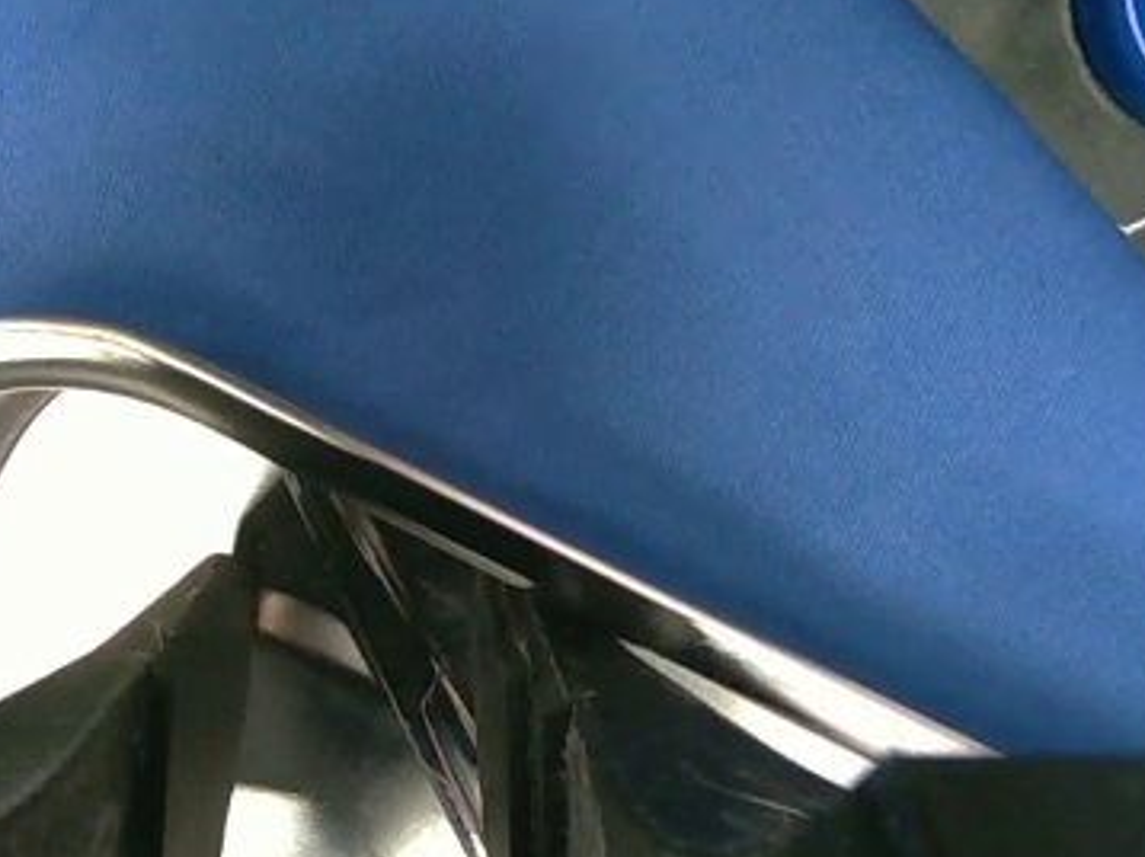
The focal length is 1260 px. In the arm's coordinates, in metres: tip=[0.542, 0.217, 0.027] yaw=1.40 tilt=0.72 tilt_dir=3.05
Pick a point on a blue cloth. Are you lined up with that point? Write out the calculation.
Blue cloth: at (308, 20)
Where the gripper would land if lowered vertically: (360, 571)
Error right in the image ≈ -0.005 m
Error up in the image ≈ 0.063 m
Image right, in the arm's axes = (cos(yaw), sin(yaw)) = (cos(1.40), sin(1.40)) = (0.170, 0.985)
Image up, in the arm's axes = (-sin(yaw), cos(yaw)) = (-0.985, 0.170)
Move = error right · image right + error up · image up = -0.005 · (0.170, 0.985) + 0.063 · (-0.985, 0.170) = (-0.063, 0.006) m
Target = tip + move = (0.542, 0.217) + (-0.063, 0.006) = (0.479, 0.223) m
Length of the move = √((-0.063)² + 0.006²) = 0.063 m
Lined up (within 0.02 m)? 0.063 ≥ 0.02, so no
